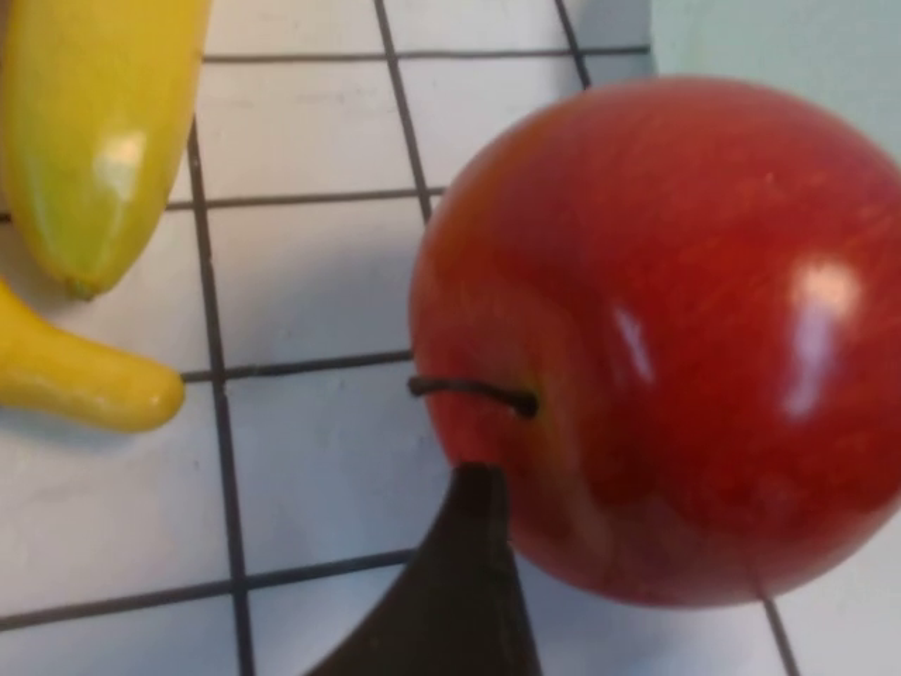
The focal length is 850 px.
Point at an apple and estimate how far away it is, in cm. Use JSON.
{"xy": [655, 295], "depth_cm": 9.8}
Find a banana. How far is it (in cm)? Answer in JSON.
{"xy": [99, 78], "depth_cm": 14.5}
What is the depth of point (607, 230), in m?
0.10
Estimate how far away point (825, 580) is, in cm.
15.7
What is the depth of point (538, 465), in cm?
11.1
